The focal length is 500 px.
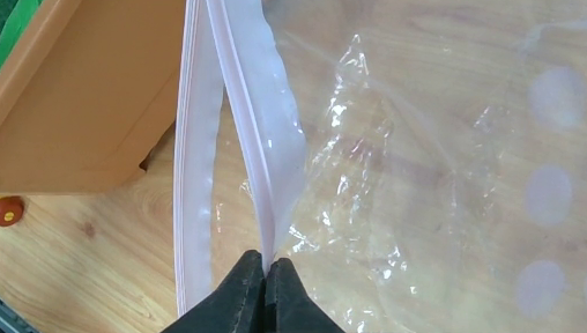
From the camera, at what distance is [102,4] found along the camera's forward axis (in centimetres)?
23.8

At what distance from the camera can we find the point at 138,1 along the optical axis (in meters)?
0.254

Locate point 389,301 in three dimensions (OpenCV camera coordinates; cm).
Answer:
(6.2, 8.6, 31.2)

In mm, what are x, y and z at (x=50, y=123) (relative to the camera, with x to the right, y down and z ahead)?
(-133, -23, 270)

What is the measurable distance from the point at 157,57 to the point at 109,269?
21.1cm

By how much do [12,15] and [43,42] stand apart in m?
0.037

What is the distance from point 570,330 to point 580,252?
43 millimetres

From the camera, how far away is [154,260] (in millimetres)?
400

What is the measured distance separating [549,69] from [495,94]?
3.1cm

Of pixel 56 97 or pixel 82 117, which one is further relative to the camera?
pixel 82 117

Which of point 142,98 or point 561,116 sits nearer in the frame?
point 561,116

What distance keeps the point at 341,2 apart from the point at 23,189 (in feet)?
0.782

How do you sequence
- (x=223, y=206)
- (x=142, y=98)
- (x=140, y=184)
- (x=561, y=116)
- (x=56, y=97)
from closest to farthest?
(x=56, y=97) < (x=561, y=116) < (x=142, y=98) < (x=223, y=206) < (x=140, y=184)

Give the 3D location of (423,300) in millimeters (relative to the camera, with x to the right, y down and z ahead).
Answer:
(81, 83, 303)

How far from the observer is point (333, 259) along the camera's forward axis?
0.332 m

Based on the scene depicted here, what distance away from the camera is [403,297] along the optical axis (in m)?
0.308

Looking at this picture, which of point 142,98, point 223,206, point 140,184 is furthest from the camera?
point 140,184

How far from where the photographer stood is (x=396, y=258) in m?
0.313

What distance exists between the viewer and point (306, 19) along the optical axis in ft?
1.181

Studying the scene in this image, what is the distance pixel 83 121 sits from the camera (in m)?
0.291

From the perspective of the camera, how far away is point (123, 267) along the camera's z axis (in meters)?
0.415

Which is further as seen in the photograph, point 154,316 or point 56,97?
point 154,316

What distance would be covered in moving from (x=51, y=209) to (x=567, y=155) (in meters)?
0.425
